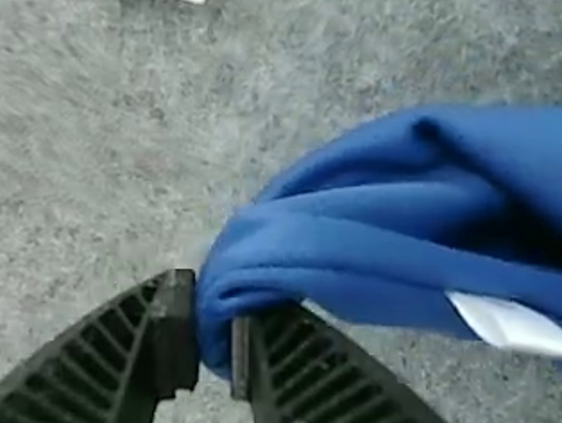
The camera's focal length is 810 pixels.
Q: I'm checking: pixel (179, 302) further than 0.2m from the camera?
A: no
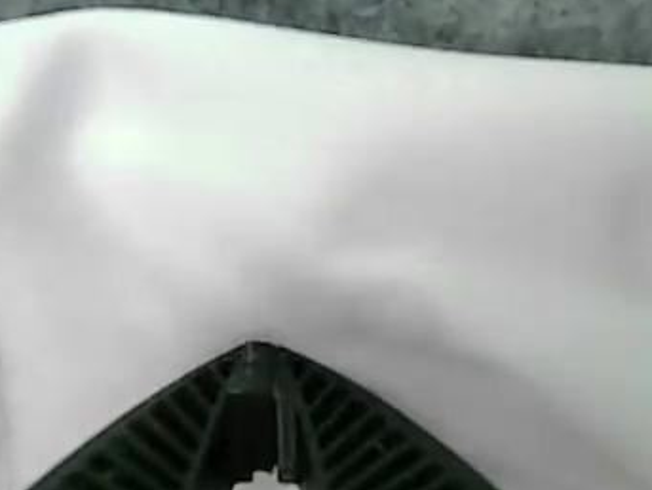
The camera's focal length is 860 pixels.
Q: I'm checking: the white shirt at (474, 228) further than 0.2m from the camera?
A: no
